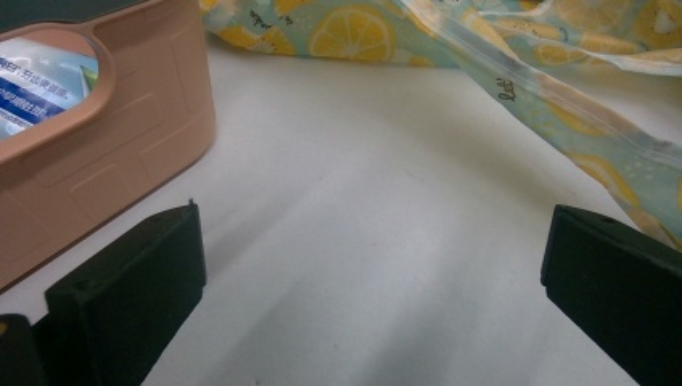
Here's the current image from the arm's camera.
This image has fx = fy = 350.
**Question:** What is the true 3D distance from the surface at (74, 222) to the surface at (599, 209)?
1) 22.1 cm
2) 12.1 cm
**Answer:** 1

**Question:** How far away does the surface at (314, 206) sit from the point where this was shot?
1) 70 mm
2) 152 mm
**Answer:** 2

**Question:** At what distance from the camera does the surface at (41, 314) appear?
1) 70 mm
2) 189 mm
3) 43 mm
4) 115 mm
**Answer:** 4

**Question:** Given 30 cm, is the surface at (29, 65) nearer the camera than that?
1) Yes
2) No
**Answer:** 1

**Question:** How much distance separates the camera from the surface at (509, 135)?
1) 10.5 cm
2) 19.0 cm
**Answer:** 2

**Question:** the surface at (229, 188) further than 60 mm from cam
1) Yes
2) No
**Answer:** 1

